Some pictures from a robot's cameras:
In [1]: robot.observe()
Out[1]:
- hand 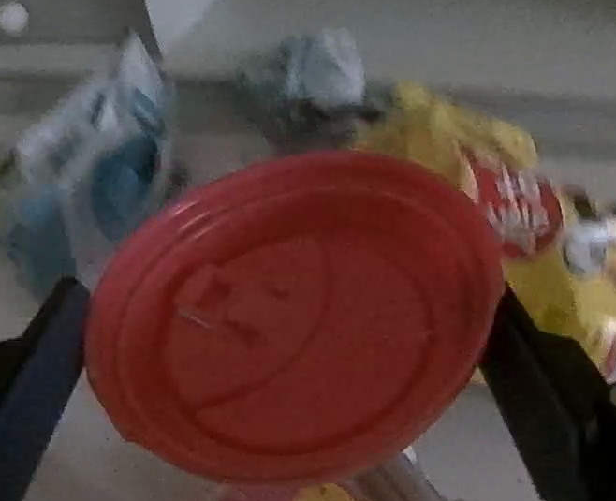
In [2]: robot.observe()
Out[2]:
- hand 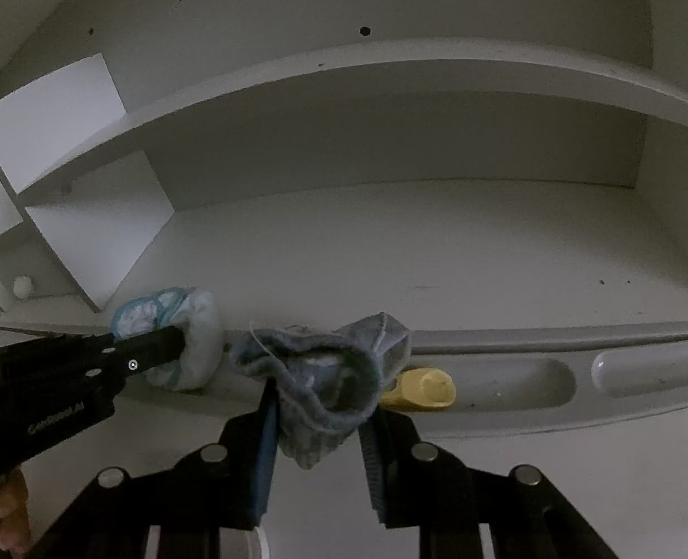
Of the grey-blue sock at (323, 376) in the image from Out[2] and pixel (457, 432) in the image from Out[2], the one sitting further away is pixel (457, 432) in the image from Out[2].
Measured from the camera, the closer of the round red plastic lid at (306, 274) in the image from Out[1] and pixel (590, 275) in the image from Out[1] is the round red plastic lid at (306, 274) in the image from Out[1].
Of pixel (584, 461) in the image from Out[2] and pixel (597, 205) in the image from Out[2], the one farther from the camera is pixel (597, 205) in the image from Out[2].
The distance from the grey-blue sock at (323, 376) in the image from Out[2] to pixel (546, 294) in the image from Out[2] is 192 mm.
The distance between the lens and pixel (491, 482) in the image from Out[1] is 188 mm.
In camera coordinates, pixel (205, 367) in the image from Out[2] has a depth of 207 mm.
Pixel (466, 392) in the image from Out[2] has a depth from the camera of 180 mm.
